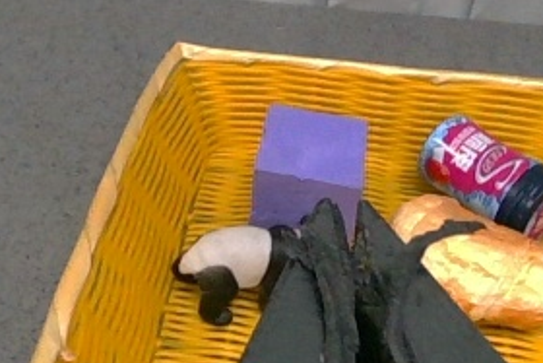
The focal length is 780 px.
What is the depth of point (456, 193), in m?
0.461
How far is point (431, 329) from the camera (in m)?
0.075
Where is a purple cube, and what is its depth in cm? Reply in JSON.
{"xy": [311, 164], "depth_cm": 41.3}
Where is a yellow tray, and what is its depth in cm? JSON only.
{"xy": [109, 251], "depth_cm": 37.6}
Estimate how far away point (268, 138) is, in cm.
42.6
